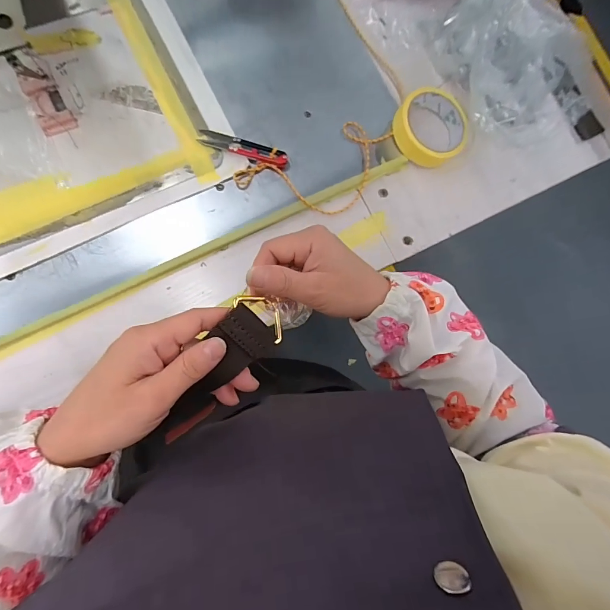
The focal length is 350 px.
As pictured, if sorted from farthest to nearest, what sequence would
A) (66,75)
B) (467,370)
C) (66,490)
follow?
1. (66,75)
2. (467,370)
3. (66,490)

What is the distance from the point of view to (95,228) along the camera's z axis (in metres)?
0.381

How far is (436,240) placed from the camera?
0.446m

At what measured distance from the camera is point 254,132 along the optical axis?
0.417 meters

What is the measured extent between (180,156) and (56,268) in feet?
0.604

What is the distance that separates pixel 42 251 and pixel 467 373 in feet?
1.428

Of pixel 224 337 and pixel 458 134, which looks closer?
pixel 224 337

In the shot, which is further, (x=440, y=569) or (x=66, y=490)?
(x=66, y=490)

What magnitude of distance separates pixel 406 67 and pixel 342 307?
15.30 inches

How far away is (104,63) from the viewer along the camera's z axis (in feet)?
1.334

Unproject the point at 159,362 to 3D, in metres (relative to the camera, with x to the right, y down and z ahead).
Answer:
(-0.088, 0.035, 0.210)

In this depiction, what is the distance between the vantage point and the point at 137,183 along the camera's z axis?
39.7 cm

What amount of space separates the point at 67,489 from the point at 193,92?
1.374ft

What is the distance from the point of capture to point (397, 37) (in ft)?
1.548

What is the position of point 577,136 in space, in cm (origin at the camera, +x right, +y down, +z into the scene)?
(38.4, -23.8, 49.0)

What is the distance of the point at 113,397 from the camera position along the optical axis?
192mm

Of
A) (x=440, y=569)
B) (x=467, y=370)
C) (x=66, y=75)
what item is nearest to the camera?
(x=440, y=569)

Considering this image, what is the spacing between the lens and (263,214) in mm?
415

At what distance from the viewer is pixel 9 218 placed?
371mm

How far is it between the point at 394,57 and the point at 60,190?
17.49 inches

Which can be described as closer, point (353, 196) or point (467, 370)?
point (467, 370)

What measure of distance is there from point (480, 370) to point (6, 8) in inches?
18.39

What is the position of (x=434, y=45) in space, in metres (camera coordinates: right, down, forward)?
(0.171, -0.343, 0.459)
